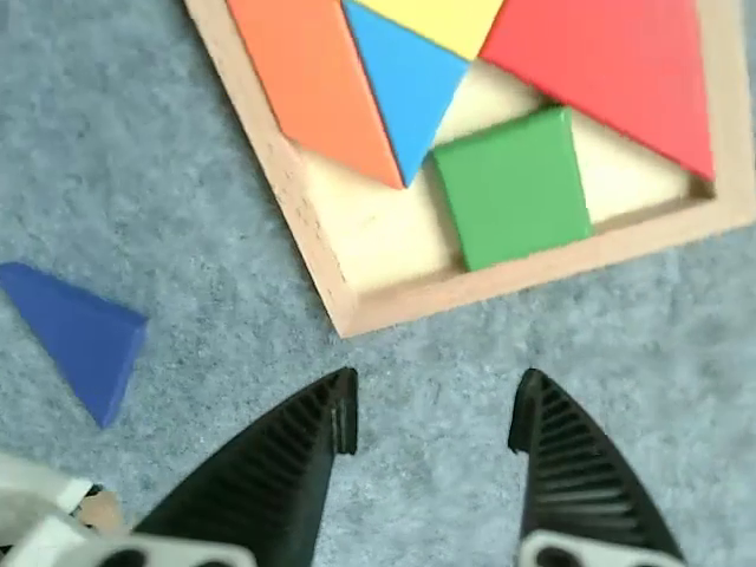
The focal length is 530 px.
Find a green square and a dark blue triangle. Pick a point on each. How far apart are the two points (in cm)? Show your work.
Green square: at (514, 186), depth: about 14.1 cm
Dark blue triangle: at (77, 337), depth: about 16.9 cm
Offset in the image plane: about 13.8 cm
Depth offset = 16.9 - 14.1 = 2.8 cm
Total distance = sqrt(offset in the image plane^2 + depth offset^2) = sqrt(13.8^2 + 2.8^2) = 14.1 cm
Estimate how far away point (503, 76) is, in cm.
13.6
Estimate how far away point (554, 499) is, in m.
0.09
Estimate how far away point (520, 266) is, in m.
0.15
